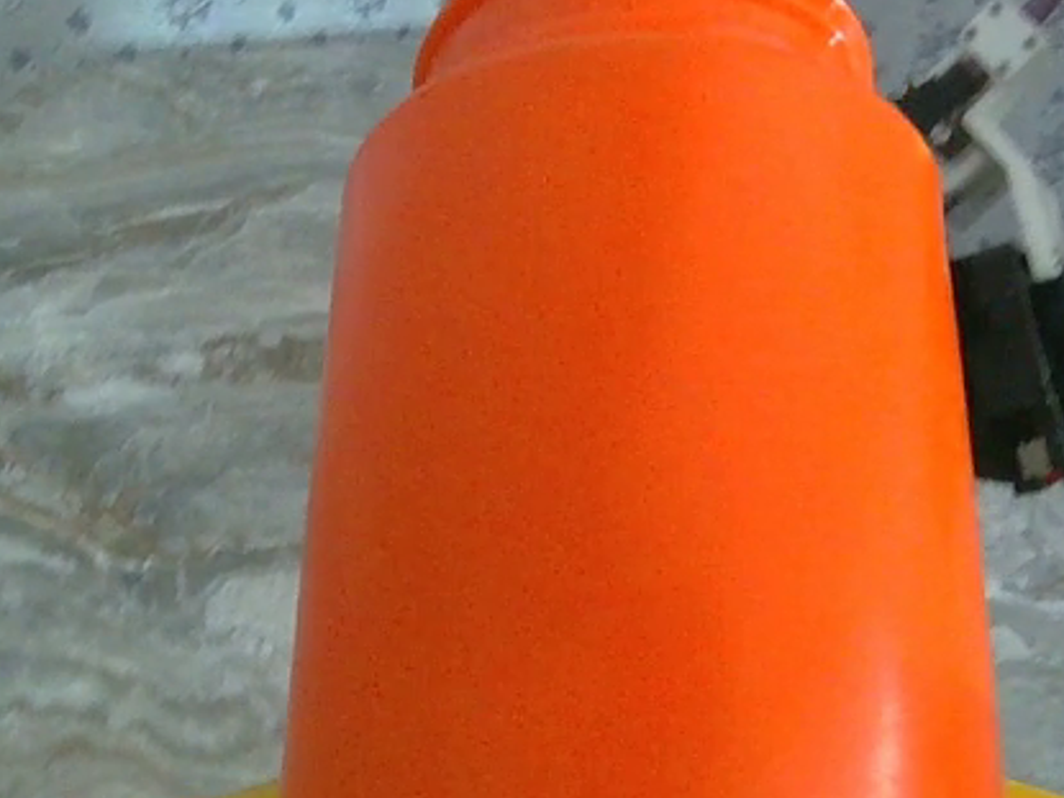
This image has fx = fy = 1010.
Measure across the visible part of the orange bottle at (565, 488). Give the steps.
Real size ≈ 4.7 cm
Opposite edges: (314, 488), (975, 488)
Size in pixels = 975 - 314 = 661 px
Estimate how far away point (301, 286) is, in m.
0.463
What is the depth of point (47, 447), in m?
0.363
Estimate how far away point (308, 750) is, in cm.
6.2
